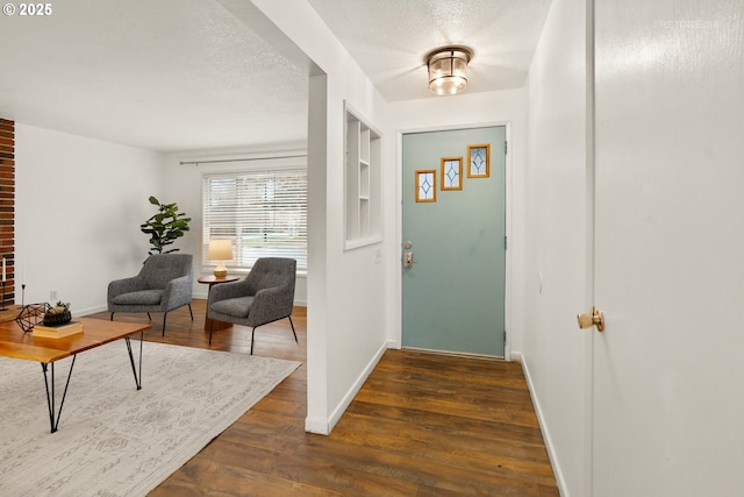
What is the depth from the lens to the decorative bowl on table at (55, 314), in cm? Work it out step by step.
Edge pixels: (42, 317), (72, 317)
True size parallel to the image plane ≈ 19.6 cm
Size in the image = 72 − 42 = 30 px
Focal length ≈ 360 px
Distance from the camera = focal length × true size ÷ size in the image = 360 × 19.6 ÷ 30 = 235.2 cm
